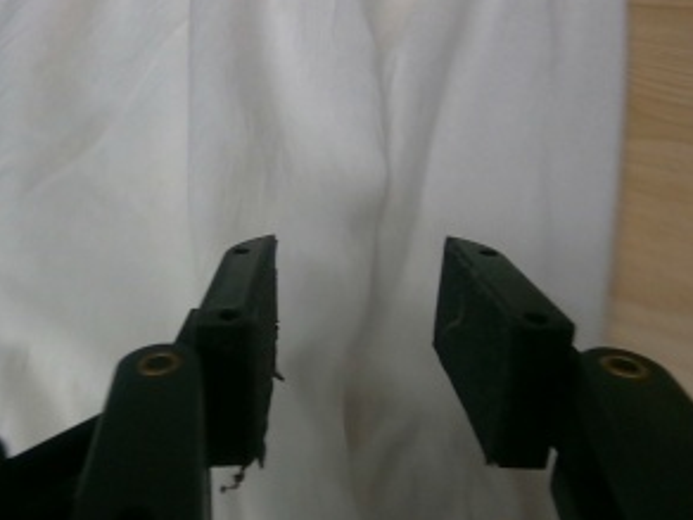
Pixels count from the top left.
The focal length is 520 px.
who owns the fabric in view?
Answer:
Can't tell who owns it from the photo.
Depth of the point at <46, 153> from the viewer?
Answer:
0.197 metres, roughly.
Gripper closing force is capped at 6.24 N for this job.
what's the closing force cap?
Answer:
The closing force is capped at 6.24 N.
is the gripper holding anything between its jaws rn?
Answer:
No, the jaws are open with nothing held between them.
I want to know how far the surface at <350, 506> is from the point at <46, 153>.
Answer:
It's about 0.173 metres.
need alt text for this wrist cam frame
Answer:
Open black gripper jaws over a wrinkled white cloth lying on a wooden surface.
